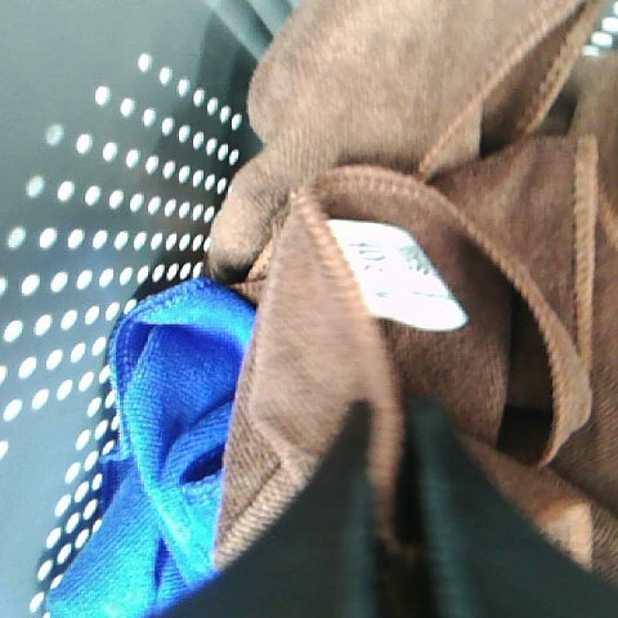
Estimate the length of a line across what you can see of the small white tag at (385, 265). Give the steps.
Physical span ≈ 2.9 cm
Edge pixels: (355, 220), (430, 330)
Span in the image = √((430 - 355)² + (330 - 220)²) = 133 px
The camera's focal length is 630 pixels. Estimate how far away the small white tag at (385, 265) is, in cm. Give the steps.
Distance = focal length · physical span / span in the image = 630 · 2.9 / 133 = 13.7 cm
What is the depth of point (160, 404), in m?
0.17
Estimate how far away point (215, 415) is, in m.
0.17
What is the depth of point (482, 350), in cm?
14.6
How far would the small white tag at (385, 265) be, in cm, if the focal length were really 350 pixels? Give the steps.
Distance = focal length · physical span / span in the image = 350 · 2.9 / 133 = 7.6 cm
